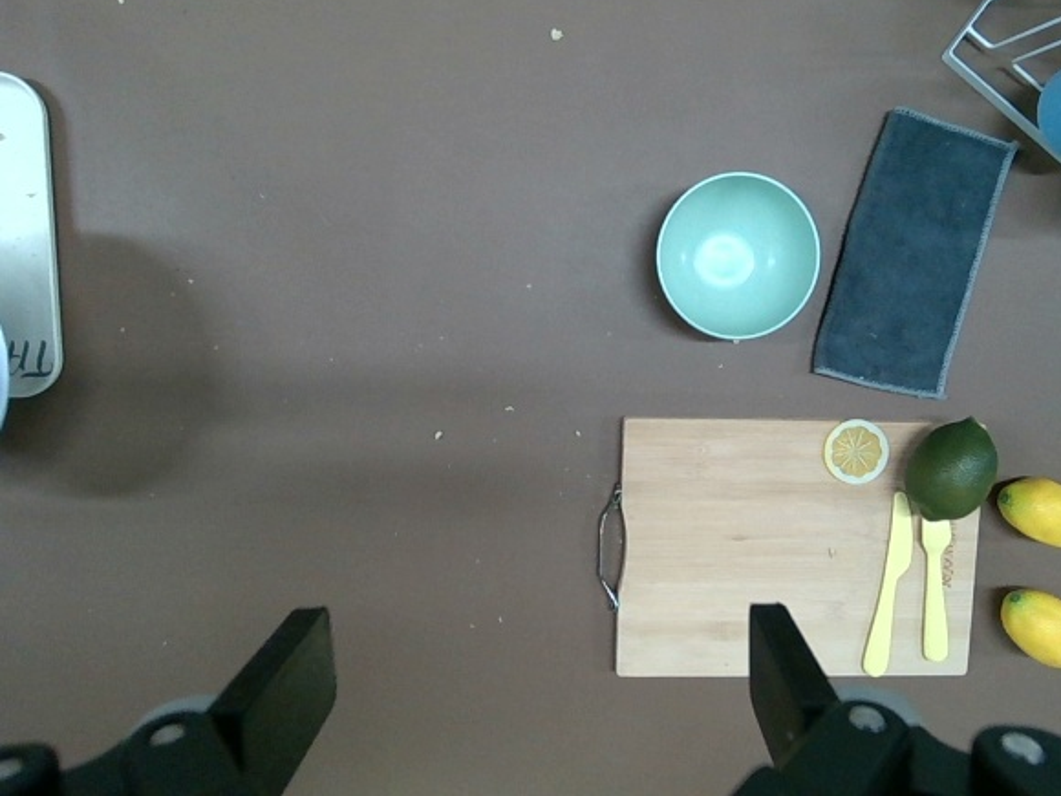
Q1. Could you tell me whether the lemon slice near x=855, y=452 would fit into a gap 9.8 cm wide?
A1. yes

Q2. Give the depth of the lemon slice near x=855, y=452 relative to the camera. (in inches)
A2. about 24.7 in

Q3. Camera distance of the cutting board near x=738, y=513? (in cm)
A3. about 62.9 cm

